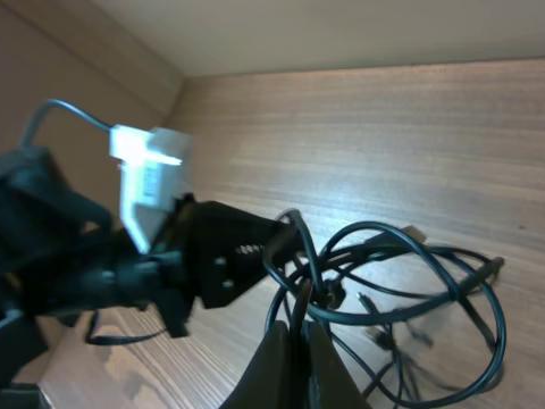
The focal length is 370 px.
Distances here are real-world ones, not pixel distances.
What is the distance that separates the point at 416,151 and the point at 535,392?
11.43 inches

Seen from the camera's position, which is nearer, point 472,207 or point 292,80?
point 472,207

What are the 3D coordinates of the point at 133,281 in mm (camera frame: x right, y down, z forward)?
(-93, 51, 253)

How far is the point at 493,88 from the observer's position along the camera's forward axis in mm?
434

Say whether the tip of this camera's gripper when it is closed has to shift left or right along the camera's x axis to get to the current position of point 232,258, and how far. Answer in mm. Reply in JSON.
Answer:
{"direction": "left", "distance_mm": 34}

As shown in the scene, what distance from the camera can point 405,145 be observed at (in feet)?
1.586

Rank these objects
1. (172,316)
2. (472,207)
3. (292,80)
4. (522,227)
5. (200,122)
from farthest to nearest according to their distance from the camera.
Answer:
(200,122) > (292,80) > (472,207) > (522,227) > (172,316)

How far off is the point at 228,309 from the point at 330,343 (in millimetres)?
520

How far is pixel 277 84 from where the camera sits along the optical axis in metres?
0.705

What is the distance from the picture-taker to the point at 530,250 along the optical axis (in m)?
0.351

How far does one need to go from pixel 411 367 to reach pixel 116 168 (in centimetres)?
75.2

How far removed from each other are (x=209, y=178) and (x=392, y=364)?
18.77 inches

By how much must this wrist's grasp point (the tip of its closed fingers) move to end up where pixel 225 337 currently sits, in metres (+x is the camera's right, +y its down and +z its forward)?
(-0.076, 0.166, 0.465)

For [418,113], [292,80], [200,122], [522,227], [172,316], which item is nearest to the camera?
[172,316]

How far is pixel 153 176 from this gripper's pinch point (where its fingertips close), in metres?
0.162

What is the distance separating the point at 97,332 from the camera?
777mm

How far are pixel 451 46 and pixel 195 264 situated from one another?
1.433ft

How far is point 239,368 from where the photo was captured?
52.4 cm

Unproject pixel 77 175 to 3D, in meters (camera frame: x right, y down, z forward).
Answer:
(-0.420, -0.063, 0.824)

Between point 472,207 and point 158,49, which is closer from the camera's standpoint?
point 472,207

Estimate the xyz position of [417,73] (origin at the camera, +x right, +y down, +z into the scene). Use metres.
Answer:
(0.208, -0.189, 0.513)

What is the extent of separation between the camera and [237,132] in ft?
2.390

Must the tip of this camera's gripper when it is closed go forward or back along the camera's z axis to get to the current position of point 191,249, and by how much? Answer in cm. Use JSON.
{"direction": "forward", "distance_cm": 15.9}

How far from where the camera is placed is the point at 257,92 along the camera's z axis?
29.06 inches

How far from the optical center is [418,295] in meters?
0.404

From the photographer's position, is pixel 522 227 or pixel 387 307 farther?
pixel 387 307

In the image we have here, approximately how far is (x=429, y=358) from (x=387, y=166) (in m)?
0.243
